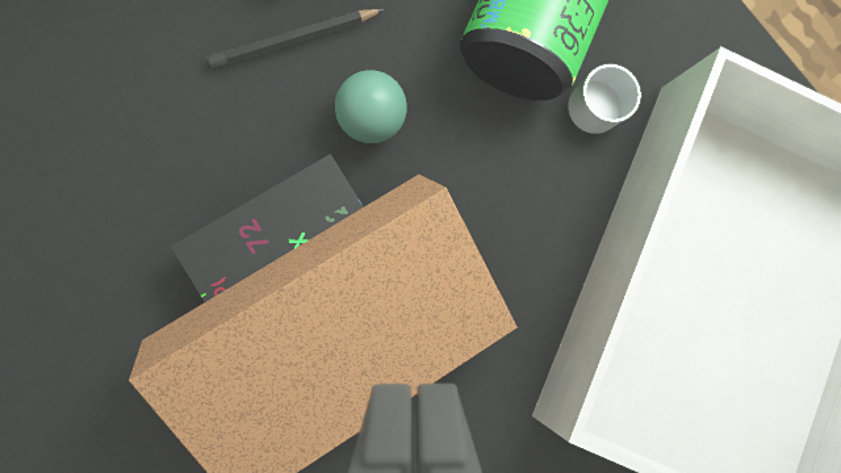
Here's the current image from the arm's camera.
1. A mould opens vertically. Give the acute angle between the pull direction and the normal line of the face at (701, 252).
0 deg.
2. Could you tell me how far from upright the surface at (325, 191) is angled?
90 deg.
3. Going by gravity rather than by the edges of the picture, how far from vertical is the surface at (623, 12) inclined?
90 deg.
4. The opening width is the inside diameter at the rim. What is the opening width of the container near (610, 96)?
3.1 centimeters.
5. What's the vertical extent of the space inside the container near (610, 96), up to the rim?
2.3 centimeters.
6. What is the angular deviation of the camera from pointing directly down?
8 deg.
